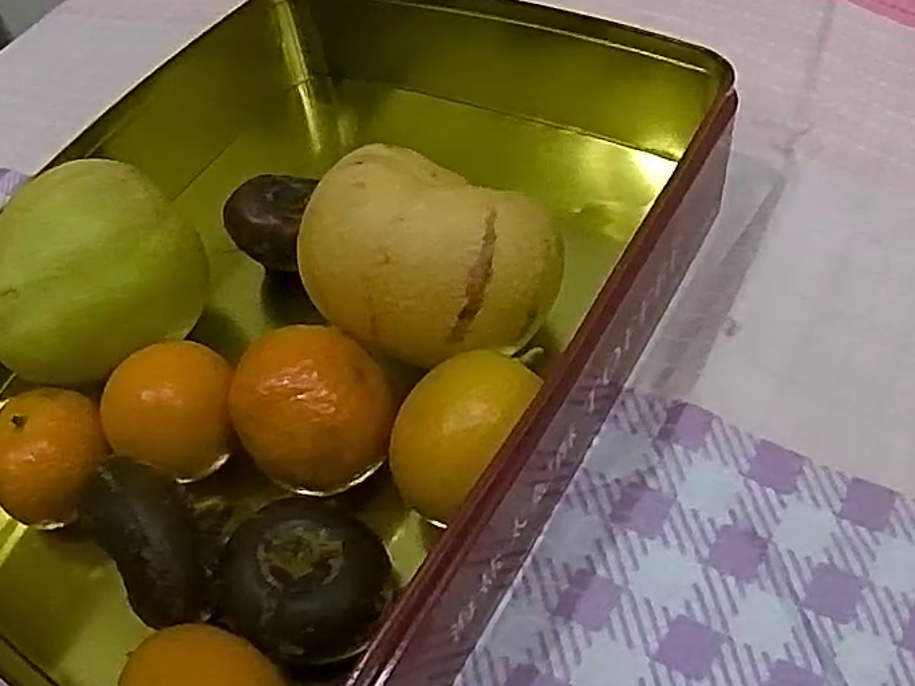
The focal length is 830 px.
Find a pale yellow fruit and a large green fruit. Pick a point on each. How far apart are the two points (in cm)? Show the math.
Pale yellow fruit: pixel (424, 255), depth ≈ 17.4 cm
Large green fruit: pixel (91, 271), depth ≈ 18.3 cm
Offset in the image plane ≈ 8.5 cm
Depth offset = 18.3 - 17.4 = 0.9 cm
Straight-line distance = √(offset in the image plane² + depth offset²) = √(8.5² + 0.9²) = 8.5 cm
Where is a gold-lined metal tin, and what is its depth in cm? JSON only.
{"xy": [299, 20], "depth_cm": 27.3}
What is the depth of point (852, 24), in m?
0.30
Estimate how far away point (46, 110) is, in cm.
31.8
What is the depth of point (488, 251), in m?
0.18
